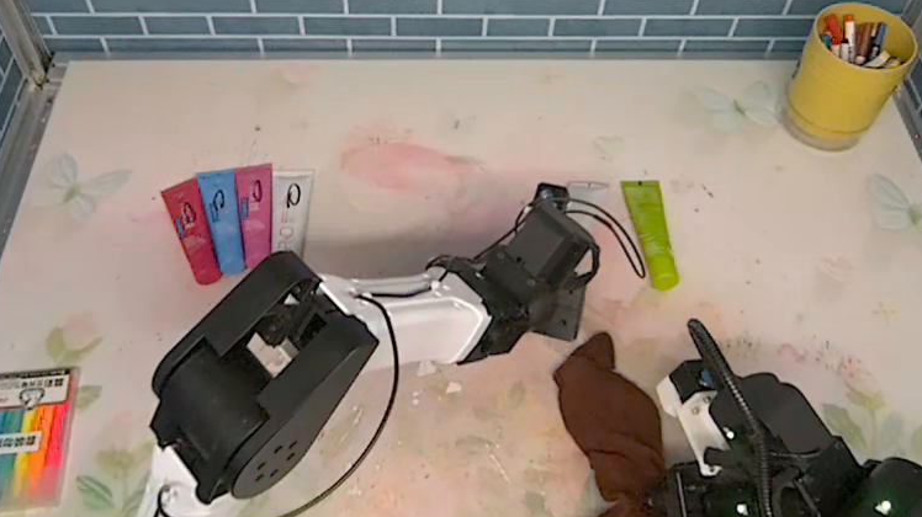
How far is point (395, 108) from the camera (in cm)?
118.1
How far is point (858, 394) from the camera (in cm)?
93.6
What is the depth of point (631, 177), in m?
1.112
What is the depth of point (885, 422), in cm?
91.5
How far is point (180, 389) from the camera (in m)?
0.557
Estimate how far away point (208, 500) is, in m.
0.544
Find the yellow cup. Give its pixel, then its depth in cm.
(857, 58), 109.4 cm
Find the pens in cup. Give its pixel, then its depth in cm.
(852, 40), 108.9 cm
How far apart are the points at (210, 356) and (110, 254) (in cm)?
52.1
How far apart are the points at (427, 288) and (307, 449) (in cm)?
15.5
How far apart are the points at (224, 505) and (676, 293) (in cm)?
59.0
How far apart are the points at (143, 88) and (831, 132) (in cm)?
88.1
